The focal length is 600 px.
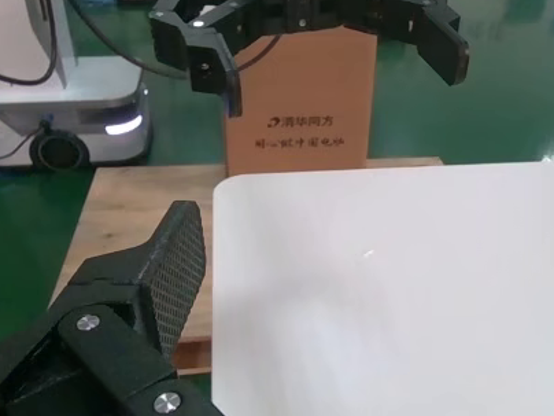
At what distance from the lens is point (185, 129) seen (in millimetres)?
2443

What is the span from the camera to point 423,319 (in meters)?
0.657

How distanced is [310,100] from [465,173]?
0.828 metres

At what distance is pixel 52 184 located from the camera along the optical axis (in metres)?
2.109

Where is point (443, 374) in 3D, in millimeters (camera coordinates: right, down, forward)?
(169, 168, 596)

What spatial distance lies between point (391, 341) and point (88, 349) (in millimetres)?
571

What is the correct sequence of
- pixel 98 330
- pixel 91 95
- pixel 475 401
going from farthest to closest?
pixel 91 95 → pixel 475 401 → pixel 98 330

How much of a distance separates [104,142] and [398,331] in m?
1.751

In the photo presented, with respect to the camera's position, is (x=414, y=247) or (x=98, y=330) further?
(x=414, y=247)

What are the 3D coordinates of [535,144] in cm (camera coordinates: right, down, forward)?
(96.2, -23.4, 211.5)

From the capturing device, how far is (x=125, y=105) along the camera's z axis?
7.104ft

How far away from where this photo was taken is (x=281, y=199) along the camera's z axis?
0.861 meters

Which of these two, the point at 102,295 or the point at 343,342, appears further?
the point at 343,342

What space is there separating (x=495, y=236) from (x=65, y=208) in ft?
5.094

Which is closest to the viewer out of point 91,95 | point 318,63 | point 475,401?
point 475,401

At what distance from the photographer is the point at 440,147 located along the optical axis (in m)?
2.163

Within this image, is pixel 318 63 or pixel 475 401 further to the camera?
pixel 318 63

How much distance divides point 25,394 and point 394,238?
2.310 feet

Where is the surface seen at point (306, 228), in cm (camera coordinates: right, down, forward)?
(4.1, 2.7, 80.1)

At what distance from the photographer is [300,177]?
906mm

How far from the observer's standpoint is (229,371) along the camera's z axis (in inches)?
24.22

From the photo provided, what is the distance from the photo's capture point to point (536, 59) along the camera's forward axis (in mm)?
2725

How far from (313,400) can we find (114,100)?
1710 mm
